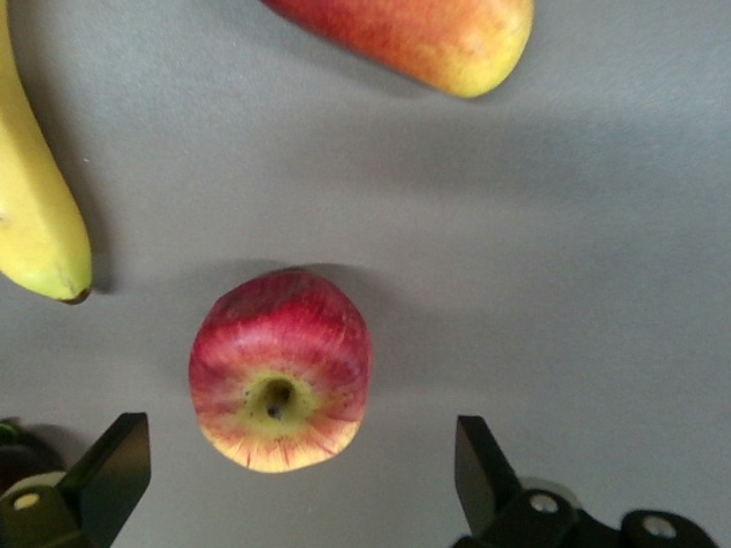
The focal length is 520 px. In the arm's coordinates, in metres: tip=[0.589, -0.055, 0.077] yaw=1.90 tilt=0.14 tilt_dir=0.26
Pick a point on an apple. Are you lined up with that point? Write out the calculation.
Apple: pixel (281, 356)
Spot straight below the gripper: (305, 415)
Gap right in the image ≈ -0.007 m
Gap up in the image ≈ 0.023 m
Image right, in the arm's axes = (cos(yaw), sin(yaw)) = (cos(1.90), sin(1.90)) = (-0.323, 0.946)
Image up, in the arm's axes = (-sin(yaw), cos(yaw)) = (-0.946, -0.323)
Move = gap right × image right + gap up × image up = -0.007 × (-0.323, 0.946) + 0.023 × (-0.946, -0.323) = (-0.019, -0.014) m
New position = tip + move = (0.589, -0.055) + (-0.019, -0.014) = (0.570, -0.069) m
Length of the move = √((-0.019)² + (-0.014)²) = 0.024 m
Lined up (within 0.02 m)? 0.024 ≥ 0.02, so no
